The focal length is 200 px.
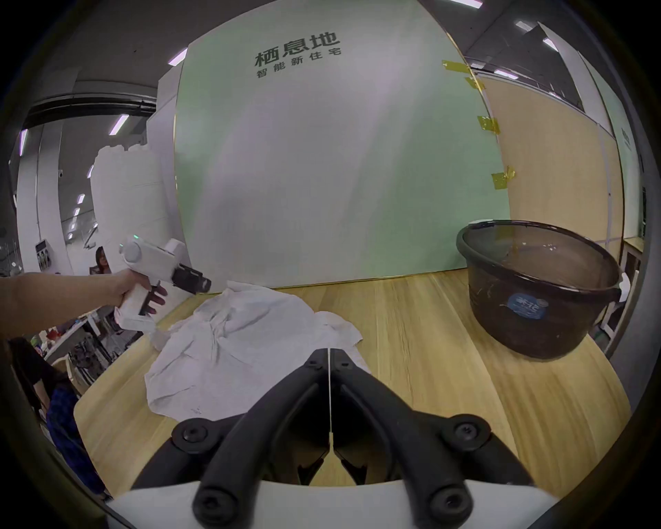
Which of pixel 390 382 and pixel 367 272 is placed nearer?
pixel 390 382

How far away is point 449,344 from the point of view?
284 mm

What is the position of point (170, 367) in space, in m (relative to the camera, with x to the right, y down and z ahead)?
(-0.348, 0.223, 0.293)

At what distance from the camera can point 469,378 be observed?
0.211 meters

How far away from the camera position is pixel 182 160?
0.544m

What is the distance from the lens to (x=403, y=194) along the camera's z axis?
476 mm

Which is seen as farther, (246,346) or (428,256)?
(428,256)

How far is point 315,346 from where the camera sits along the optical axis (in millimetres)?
342

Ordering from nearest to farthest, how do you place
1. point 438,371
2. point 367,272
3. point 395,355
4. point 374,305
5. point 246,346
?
point 438,371
point 395,355
point 246,346
point 374,305
point 367,272

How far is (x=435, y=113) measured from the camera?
393 millimetres

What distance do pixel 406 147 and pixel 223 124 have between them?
1.961 feet

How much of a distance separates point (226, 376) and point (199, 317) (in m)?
0.192

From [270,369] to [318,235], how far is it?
1.205 ft

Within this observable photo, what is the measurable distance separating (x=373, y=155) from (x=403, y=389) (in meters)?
0.522

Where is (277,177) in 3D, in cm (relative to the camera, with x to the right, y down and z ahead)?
(-15.2, -25.2, 51.7)

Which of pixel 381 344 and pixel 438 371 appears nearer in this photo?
pixel 438 371

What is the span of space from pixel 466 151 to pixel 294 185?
509 mm

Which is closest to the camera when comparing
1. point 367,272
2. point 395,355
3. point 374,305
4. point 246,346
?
point 395,355

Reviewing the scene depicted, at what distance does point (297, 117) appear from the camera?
0.462 metres

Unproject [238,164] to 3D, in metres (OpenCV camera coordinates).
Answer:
(-0.289, -0.318, 0.522)

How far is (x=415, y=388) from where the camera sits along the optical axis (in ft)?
0.751

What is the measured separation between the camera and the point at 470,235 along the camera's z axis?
1.139 feet

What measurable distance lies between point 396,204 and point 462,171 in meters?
0.223
